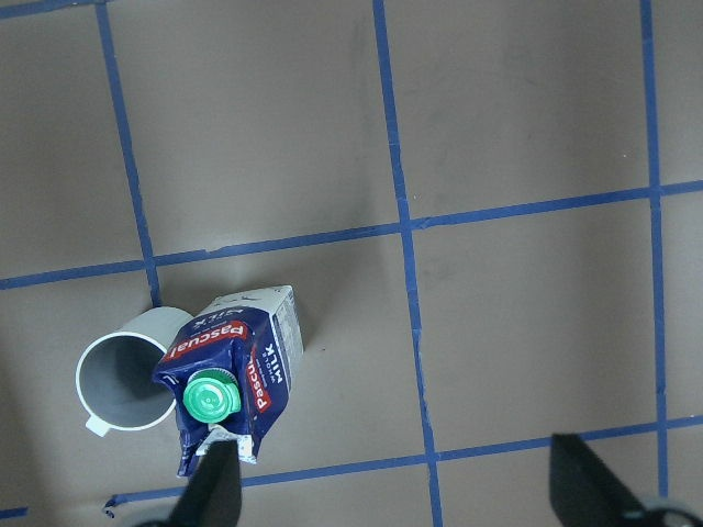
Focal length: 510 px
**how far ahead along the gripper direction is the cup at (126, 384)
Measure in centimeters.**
About 29.5 cm.

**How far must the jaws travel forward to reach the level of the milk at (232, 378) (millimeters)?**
152 mm in the pointing direction.

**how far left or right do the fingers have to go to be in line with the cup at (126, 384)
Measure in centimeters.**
21.9 cm to the left or so.

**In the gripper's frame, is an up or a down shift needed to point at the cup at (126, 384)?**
For pointing at the cup at (126, 384), the required vertical shift in the gripper frame is down.

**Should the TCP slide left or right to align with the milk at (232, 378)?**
From what I can see, left.

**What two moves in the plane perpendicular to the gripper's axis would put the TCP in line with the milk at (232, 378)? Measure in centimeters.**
Shift 8.7 cm to the left and 3.0 cm down.

